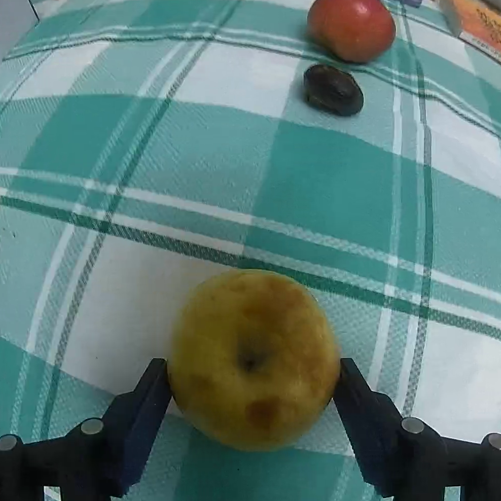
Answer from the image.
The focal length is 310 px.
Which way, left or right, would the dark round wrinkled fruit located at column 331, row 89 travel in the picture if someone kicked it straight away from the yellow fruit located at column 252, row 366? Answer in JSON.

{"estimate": "right"}

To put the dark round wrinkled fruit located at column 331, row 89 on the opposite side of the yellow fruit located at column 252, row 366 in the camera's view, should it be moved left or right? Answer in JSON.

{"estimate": "left"}

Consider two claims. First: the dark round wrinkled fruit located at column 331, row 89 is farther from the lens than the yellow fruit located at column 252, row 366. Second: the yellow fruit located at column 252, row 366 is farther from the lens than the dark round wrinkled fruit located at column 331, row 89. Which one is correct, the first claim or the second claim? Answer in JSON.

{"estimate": "the first claim"}

